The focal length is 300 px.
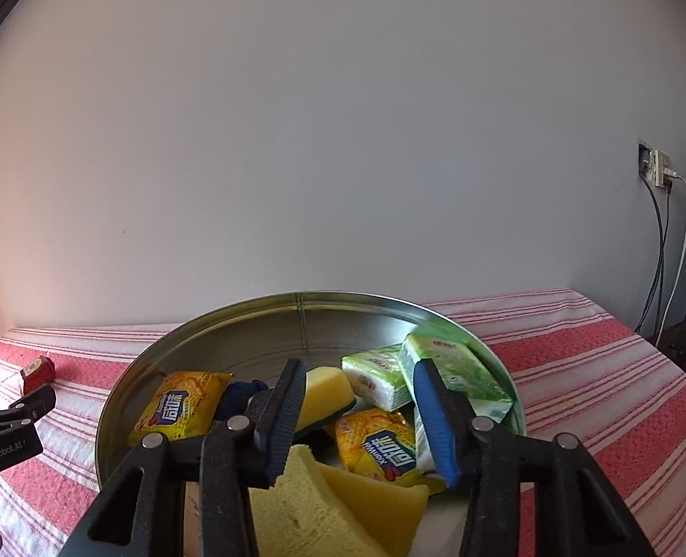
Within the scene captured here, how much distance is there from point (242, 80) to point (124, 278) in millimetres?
303

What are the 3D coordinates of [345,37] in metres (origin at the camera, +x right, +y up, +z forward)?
(-0.001, 0.270, 0.253)

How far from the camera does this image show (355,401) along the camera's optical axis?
7.37 inches

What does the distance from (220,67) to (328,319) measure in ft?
1.000

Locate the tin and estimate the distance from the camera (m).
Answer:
[301, 312], 0.268 m

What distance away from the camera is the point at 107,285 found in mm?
342

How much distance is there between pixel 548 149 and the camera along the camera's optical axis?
32.3cm

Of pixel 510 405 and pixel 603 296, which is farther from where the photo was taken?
pixel 603 296

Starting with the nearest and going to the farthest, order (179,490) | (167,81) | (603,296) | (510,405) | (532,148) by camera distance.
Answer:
(179,490) → (510,405) → (167,81) → (532,148) → (603,296)

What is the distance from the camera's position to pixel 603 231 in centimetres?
38.3

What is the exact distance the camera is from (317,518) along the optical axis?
77 mm

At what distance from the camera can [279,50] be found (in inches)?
10.01

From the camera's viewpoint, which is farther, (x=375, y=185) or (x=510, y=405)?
(x=375, y=185)

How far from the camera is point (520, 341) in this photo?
0.292 meters

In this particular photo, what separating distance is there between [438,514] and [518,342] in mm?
227

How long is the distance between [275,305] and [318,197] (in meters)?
0.135

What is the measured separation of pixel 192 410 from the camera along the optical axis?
0.478ft

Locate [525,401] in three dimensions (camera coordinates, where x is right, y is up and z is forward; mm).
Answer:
(159, -107, 211)
